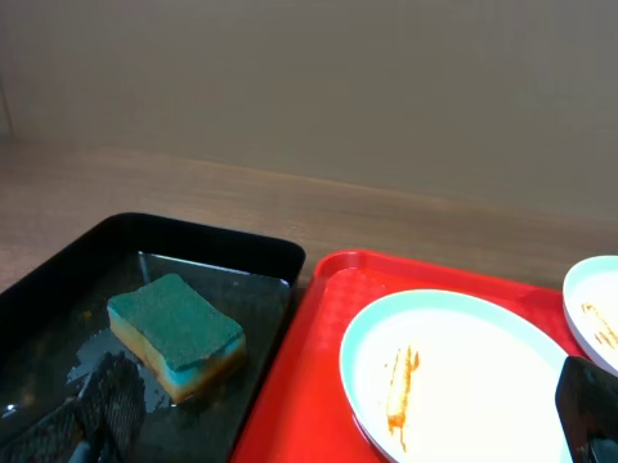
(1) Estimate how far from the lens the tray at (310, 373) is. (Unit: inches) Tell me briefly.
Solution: Along the camera's viewing axis, the tray at (310, 373) is 12.0 in out.
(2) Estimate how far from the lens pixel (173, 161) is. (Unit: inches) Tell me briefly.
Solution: From where the picture was taken, pixel (173, 161) is about 24.7 in away.
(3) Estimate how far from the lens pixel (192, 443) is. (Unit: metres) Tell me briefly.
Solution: The camera is separated from pixel (192, 443) by 0.254 m.
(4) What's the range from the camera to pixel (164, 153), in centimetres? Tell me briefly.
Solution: Seen from the camera, pixel (164, 153) lies at a depth of 64.1 cm.
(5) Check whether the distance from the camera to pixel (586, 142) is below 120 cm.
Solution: Yes.
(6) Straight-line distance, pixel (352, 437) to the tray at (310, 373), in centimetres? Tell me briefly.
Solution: A straight line from pixel (352, 437) to the tray at (310, 373) would be 5.7 cm long.
